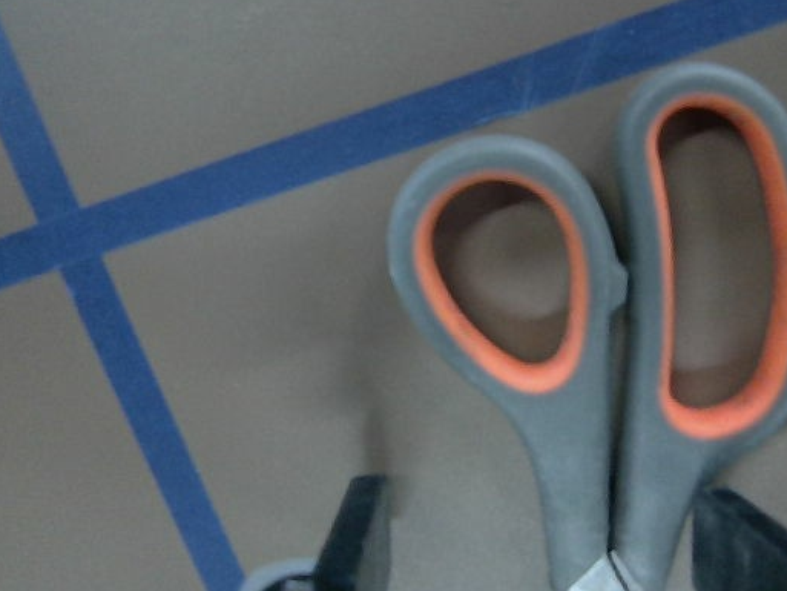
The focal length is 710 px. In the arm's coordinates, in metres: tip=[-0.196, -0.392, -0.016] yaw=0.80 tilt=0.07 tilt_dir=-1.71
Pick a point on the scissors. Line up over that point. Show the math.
Scissors: at (611, 539)
Where the gripper would land: (539, 507)
Gap right in the image: about 0.016 m
Gap up in the image: about -0.003 m
Image right, in the arm's axes = (cos(yaw), sin(yaw)) = (cos(0.80), sin(0.80)) = (0.697, 0.717)
Image up, in the arm's axes = (-sin(yaw), cos(yaw)) = (-0.717, 0.697)
Move = gap right * image right + gap up * image up = 0.016 * (0.697, 0.717) + (-0.003) * (-0.717, 0.697) = (0.013, 0.009) m
New position = tip + move = (-0.196, -0.392) + (0.013, 0.009) = (-0.183, -0.383) m
Distance to move = sqrt(0.013^2 + 0.009^2) = 0.016 m
Already lined up (within 0.02 m)? 0.016 < 0.02, so yes
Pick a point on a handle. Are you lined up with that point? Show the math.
Handle: at (675, 444)
Where the gripper would land: (539, 507)
Gap right in the image: about 0.028 m
Gap up in the image: about 0.020 m
Image right, in the arm's axes = (cos(yaw), sin(yaw)) = (cos(0.80), sin(0.80)) = (0.697, 0.717)
Image up, in the arm's axes = (-sin(yaw), cos(yaw)) = (-0.717, 0.697)
Move = gap right * image right + gap up * image up = 0.028 * (0.697, 0.717) + 0.020 * (-0.717, 0.697) = (0.005, 0.034) m
New position = tip + move = (-0.196, -0.392) + (0.005, 0.034) = (-0.191, -0.358) m
Distance to move = sqrt(0.005^2 + 0.034^2) = 0.034 m
Lined up (within 0.02 m)? 0.034 >= 0.02, so no
